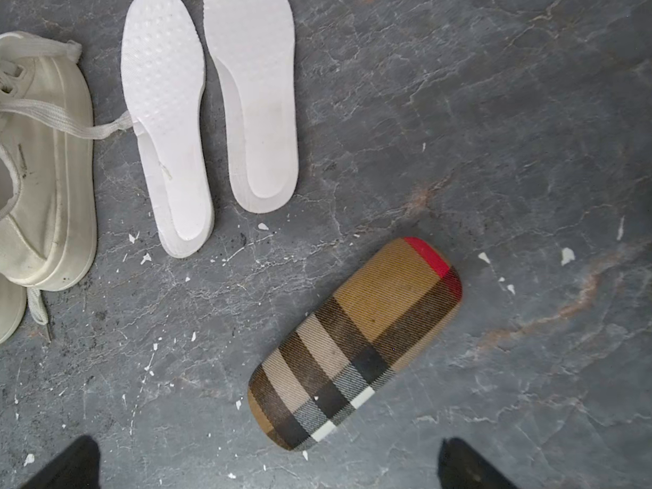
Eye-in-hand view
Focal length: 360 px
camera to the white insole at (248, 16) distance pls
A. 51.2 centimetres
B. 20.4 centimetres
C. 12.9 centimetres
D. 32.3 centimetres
D

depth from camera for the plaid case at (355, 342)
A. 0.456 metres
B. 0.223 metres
B

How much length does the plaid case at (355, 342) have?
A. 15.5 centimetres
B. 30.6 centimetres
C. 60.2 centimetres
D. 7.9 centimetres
A

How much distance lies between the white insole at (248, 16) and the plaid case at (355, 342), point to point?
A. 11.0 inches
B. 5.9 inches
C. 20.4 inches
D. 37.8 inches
A

